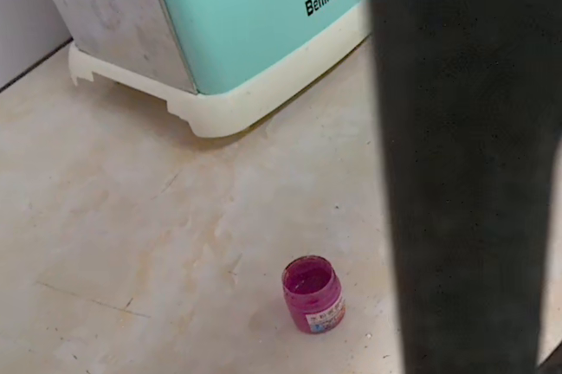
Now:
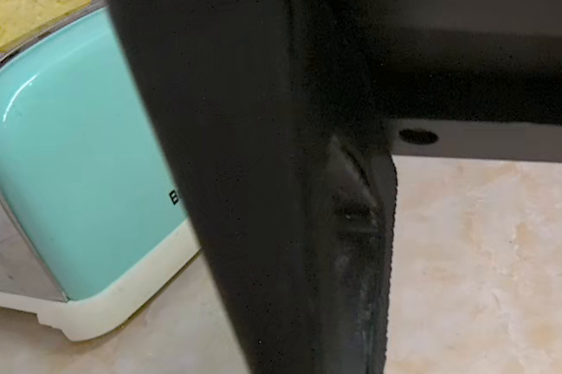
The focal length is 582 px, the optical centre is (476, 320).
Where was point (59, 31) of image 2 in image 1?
out of view
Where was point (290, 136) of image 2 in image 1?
moved
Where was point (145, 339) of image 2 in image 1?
[264, 150]
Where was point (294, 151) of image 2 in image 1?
moved
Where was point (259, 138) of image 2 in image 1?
moved
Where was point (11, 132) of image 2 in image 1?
out of view
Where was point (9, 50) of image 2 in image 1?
out of view
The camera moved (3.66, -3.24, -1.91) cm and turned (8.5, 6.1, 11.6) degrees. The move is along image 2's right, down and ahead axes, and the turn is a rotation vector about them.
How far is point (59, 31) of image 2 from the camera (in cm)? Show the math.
Same point in image 1: out of view, so can't triangulate
Estimated depth ≈ 40.9 cm
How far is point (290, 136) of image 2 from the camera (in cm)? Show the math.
Same point in image 1: it moved, so can't triangulate
Estimated depth ≈ 6.3 cm
